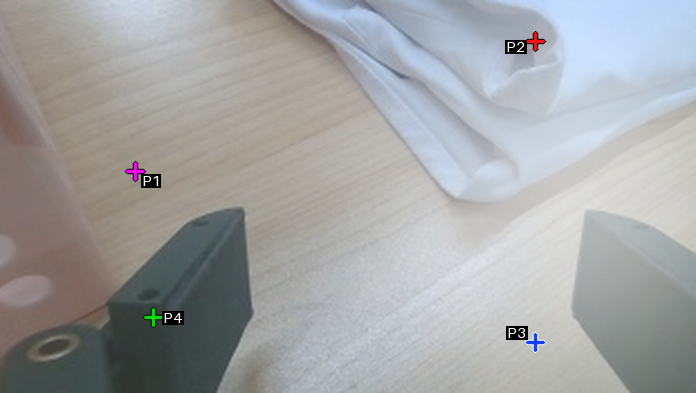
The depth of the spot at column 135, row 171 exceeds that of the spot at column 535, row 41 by 2 cm.
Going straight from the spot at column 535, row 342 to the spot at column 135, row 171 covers 13 cm.
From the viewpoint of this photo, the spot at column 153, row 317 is 7 cm away.
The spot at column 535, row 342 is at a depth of 12 cm.
